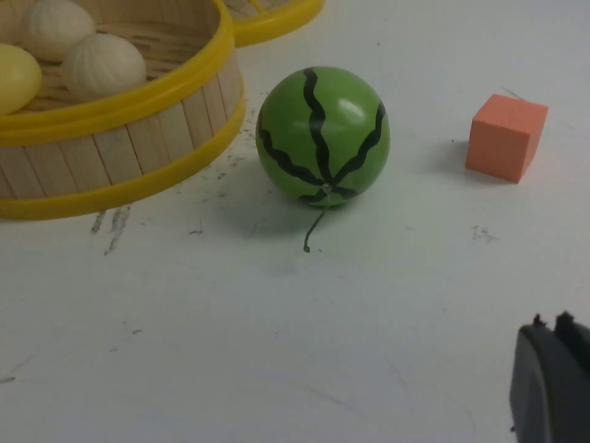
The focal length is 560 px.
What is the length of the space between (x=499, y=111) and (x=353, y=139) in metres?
0.098

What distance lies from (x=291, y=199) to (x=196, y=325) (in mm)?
100

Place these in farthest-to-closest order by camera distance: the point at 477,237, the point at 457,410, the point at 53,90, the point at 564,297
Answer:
the point at 53,90 → the point at 477,237 → the point at 564,297 → the point at 457,410

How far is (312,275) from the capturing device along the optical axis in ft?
0.943

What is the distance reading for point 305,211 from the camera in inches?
12.81

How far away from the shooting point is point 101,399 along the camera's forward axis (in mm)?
247

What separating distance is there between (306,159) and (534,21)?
12.48 inches

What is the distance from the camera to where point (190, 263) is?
30.3 centimetres

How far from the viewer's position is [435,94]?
405 millimetres

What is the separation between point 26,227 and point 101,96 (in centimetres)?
9.5

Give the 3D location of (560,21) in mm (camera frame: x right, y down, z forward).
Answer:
(230, -173, 475)

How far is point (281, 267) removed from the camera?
294 mm

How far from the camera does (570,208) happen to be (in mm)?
305

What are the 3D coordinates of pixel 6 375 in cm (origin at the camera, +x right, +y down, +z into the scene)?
(-13.1, 7.0, 26.2)

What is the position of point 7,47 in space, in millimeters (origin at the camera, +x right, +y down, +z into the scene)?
(-188, -114, 382)

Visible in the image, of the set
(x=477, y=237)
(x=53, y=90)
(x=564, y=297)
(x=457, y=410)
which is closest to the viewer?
(x=457, y=410)

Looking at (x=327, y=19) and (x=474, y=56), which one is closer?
(x=474, y=56)

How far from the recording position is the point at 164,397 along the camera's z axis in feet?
0.802

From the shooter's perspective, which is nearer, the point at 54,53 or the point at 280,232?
the point at 280,232

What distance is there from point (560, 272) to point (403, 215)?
87mm

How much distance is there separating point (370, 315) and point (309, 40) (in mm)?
304

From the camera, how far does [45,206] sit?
33.5 centimetres
